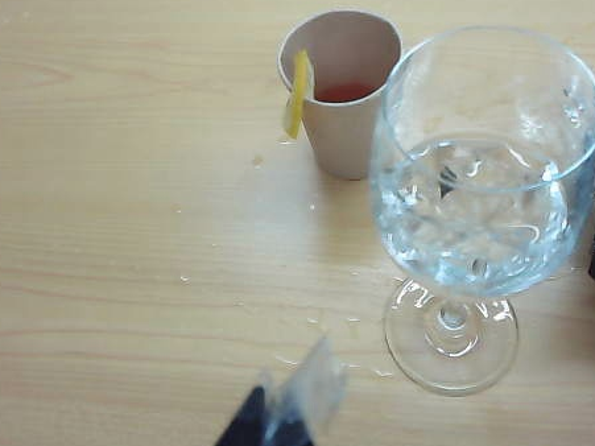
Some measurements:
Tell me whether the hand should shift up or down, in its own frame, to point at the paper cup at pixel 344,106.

Down.

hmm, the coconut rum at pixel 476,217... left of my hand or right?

Right.

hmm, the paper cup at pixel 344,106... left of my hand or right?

Right.

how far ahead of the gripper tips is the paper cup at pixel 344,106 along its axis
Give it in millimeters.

237 mm.

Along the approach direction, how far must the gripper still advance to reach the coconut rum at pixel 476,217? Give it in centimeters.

10.3 cm.

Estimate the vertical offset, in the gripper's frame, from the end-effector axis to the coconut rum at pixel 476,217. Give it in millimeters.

Down by 30 mm.

